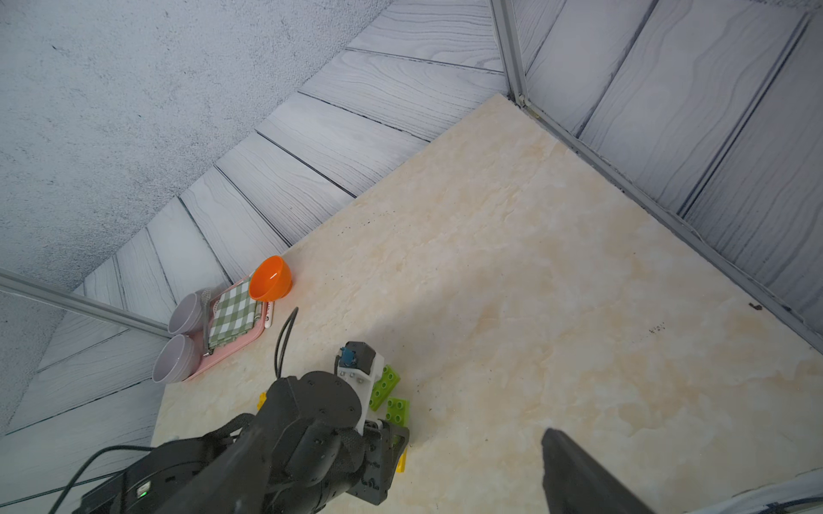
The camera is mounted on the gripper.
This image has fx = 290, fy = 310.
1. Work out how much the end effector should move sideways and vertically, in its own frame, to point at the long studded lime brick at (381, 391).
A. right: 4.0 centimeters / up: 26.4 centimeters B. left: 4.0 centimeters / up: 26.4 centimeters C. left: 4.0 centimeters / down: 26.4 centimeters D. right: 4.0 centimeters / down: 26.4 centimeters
C
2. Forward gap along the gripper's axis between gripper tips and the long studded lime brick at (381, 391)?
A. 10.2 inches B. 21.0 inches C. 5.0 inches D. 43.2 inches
A
